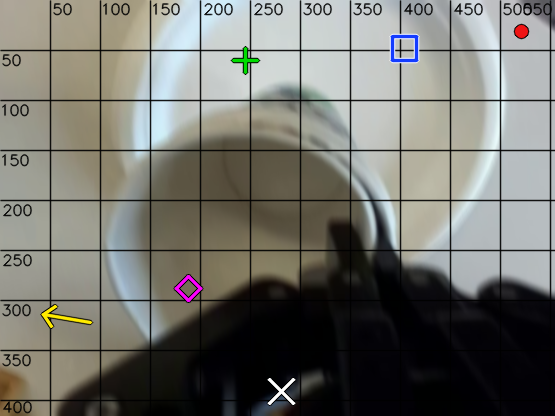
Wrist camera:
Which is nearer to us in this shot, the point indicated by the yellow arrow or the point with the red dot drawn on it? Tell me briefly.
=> The point with the red dot drawn on it, I think.
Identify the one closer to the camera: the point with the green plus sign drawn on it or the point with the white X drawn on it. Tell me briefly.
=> The point with the white X drawn on it is closer.
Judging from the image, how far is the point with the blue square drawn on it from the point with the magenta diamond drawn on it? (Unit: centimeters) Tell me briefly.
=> 19.5cm or so.
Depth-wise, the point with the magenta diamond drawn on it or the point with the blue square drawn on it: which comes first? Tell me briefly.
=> That's the point with the magenta diamond drawn on it.
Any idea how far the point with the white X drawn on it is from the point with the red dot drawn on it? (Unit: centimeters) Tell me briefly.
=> The distance is about 27.2cm.
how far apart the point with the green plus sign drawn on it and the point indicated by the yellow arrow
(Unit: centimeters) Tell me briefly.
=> Estimated: 22.2cm.
